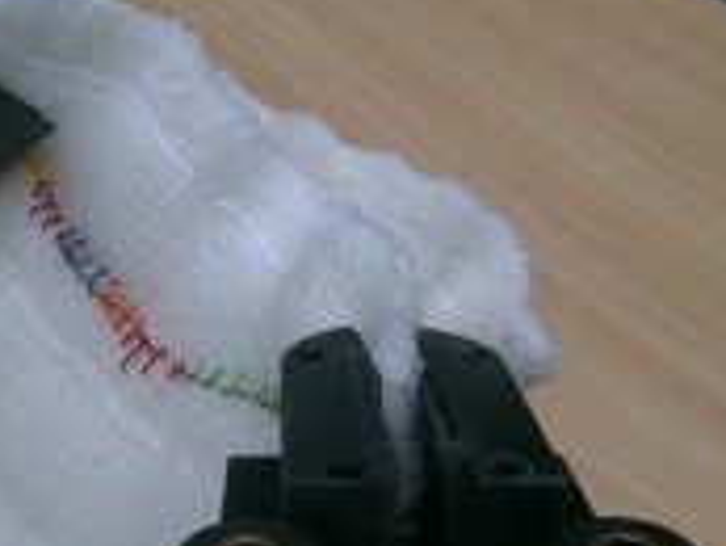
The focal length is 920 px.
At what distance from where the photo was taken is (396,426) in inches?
3.61

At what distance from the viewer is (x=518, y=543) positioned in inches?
2.93

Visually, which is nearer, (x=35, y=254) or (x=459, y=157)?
(x=35, y=254)

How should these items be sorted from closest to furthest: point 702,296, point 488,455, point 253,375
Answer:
point 488,455 → point 253,375 → point 702,296

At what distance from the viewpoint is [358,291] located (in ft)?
0.325

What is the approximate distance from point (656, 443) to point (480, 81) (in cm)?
11.4

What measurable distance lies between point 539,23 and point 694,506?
0.512ft

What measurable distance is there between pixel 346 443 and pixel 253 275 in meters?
0.033

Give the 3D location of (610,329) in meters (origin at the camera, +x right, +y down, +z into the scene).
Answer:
(0.058, 0.014, 0.219)

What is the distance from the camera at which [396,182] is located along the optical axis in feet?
0.391

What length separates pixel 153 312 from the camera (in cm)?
10.8

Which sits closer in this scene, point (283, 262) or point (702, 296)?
point (283, 262)

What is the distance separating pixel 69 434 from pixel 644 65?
0.747ft

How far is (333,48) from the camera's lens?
260 millimetres

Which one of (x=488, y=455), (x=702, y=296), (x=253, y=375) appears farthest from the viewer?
(x=702, y=296)

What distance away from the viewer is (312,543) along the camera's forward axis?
68 mm

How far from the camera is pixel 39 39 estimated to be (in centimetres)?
11.1

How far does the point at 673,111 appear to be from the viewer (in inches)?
10.73

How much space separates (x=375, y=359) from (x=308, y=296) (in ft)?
0.037

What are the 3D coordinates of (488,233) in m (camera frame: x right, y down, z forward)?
(0.015, -0.005, 0.114)

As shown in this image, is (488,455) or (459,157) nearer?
(488,455)

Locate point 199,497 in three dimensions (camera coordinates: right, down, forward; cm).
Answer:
(-1.8, 2.5, 9.7)
